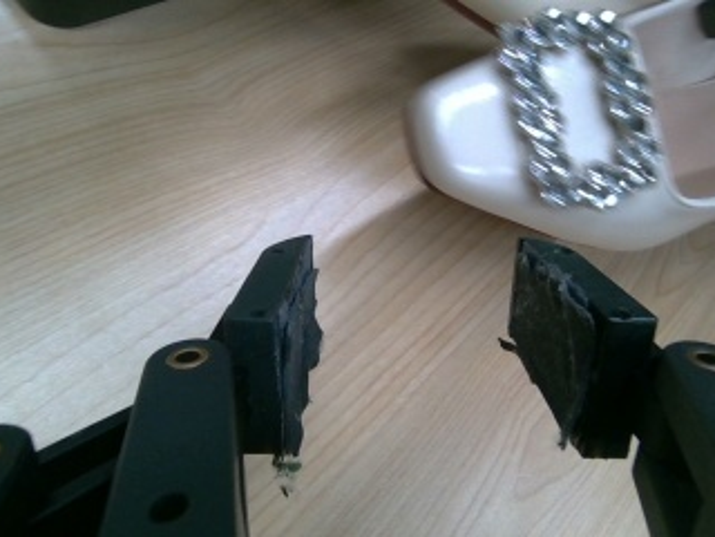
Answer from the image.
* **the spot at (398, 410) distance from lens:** 0.161 metres
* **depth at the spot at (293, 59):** 0.203 metres
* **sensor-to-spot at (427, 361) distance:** 0.172 metres
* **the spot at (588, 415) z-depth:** 0.079 metres
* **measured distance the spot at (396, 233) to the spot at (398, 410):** 0.066 metres
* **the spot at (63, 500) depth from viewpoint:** 0.060 metres
